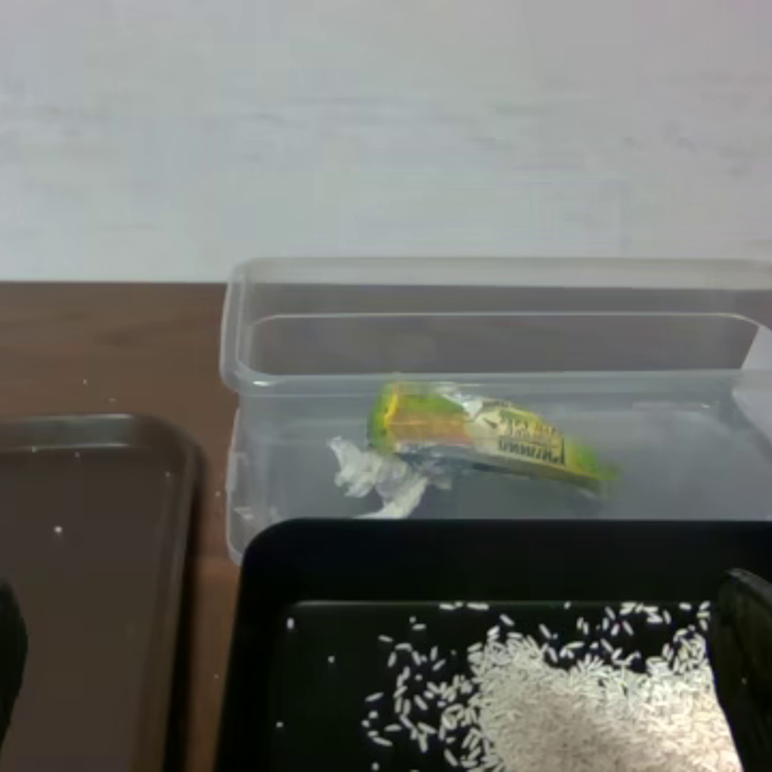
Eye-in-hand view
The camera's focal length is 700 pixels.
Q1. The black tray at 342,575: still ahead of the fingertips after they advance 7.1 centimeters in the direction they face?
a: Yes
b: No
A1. a

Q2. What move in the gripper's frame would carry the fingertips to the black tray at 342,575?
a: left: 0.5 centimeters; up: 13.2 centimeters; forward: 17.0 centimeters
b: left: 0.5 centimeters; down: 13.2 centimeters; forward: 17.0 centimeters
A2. b

